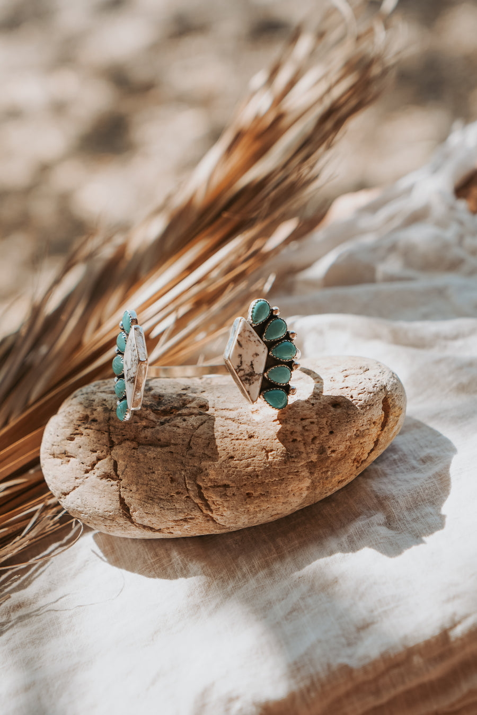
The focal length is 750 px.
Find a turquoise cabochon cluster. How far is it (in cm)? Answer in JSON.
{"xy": [275, 351], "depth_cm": 24.4}
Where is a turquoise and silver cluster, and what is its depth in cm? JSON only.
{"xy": [262, 355], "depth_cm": 24.2}
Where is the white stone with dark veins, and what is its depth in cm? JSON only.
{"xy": [246, 359], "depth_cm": 23.8}
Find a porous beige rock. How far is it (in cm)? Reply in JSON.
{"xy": [219, 448], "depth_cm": 23.1}
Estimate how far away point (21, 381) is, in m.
0.287
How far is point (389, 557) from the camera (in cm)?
21.8
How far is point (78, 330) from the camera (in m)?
0.306
